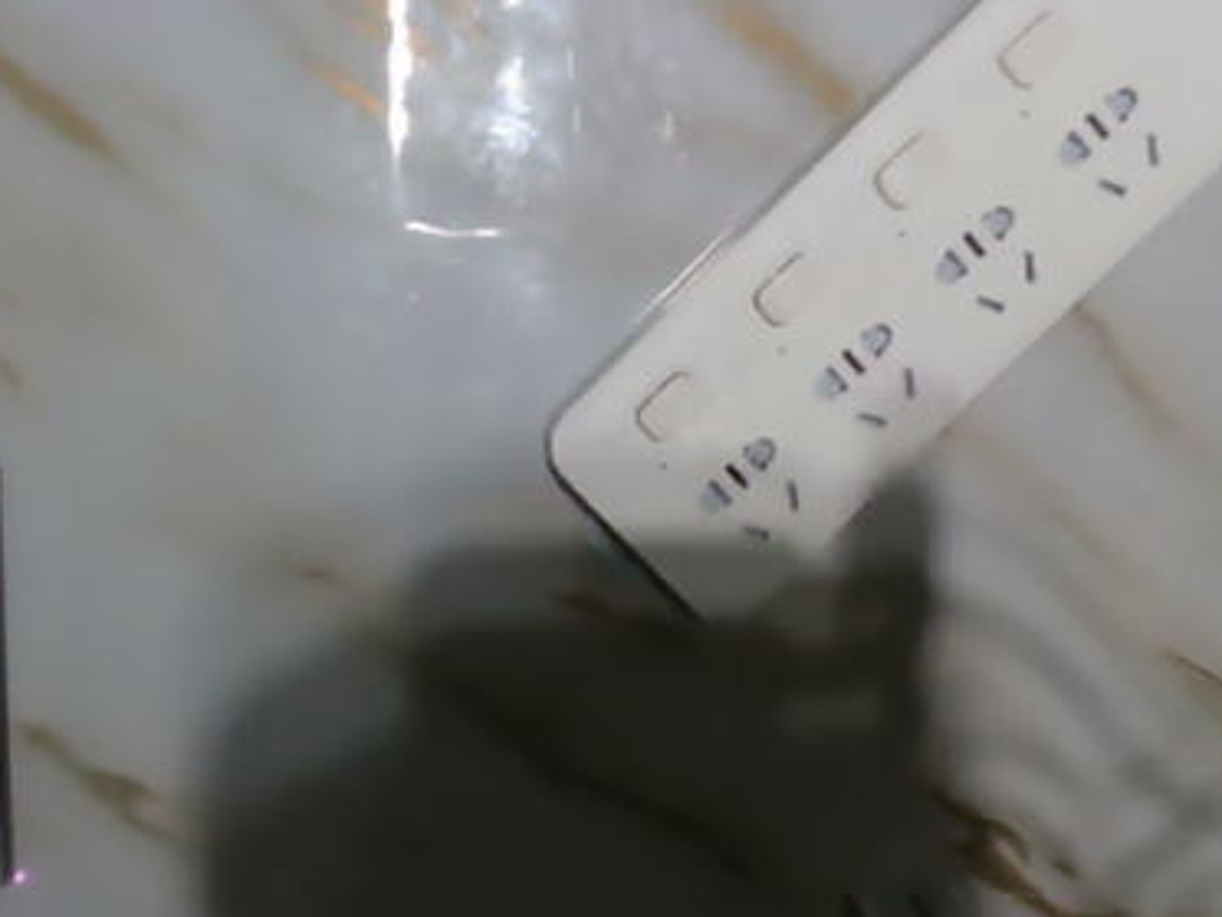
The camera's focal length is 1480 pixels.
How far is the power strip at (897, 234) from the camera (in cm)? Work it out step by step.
Actual span ≈ 7.1 cm
Opposite edges: (821, 158), (1017, 353)
Apparent span = √((1017 - 821)² + (353 - 158)²) = 276 px
Distance = focal length × actual span / apparent span = 1480 × 7.1 / 276 = 38.1 cm
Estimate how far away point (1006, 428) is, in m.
0.42
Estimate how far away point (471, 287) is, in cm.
39.6
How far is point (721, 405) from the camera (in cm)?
38.1
